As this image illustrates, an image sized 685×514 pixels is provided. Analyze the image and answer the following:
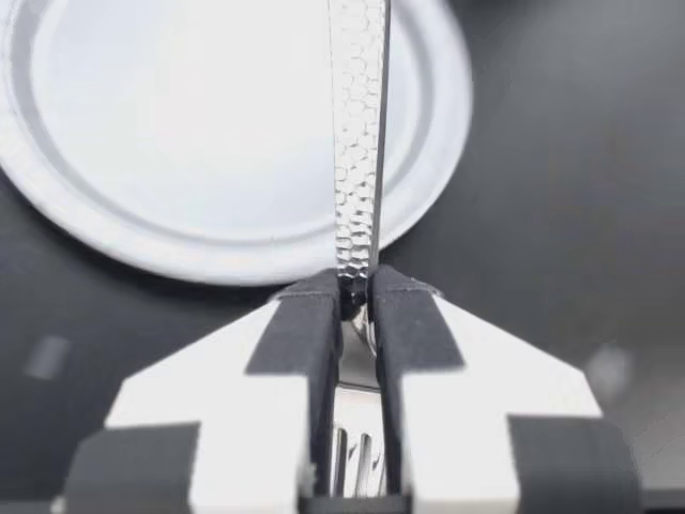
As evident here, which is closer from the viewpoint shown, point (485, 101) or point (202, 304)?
point (202, 304)

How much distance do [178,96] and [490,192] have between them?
0.559 ft

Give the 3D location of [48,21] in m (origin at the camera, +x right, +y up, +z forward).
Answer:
(-0.157, 0.116, 0.340)

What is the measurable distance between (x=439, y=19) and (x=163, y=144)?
6.53 inches

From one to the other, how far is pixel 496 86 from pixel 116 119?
0.210m

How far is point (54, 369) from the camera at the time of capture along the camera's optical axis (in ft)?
0.946

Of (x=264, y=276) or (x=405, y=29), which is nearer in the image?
(x=264, y=276)

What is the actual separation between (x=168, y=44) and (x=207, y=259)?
12.8cm

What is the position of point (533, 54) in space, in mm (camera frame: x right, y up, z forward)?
(102, 120, 411)

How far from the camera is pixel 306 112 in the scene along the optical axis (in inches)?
14.08

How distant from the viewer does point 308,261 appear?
314 mm

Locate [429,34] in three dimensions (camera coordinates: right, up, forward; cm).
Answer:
(3.6, 12.1, 37.6)

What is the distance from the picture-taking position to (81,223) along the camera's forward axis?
0.967 feet

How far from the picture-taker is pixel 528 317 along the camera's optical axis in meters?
0.345

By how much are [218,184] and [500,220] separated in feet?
0.482

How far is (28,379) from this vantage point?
0.934 feet

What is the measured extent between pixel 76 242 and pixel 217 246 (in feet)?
0.213

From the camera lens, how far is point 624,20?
1.429 feet

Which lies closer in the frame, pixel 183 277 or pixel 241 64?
pixel 183 277

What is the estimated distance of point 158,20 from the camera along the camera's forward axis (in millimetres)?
362

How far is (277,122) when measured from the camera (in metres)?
0.352
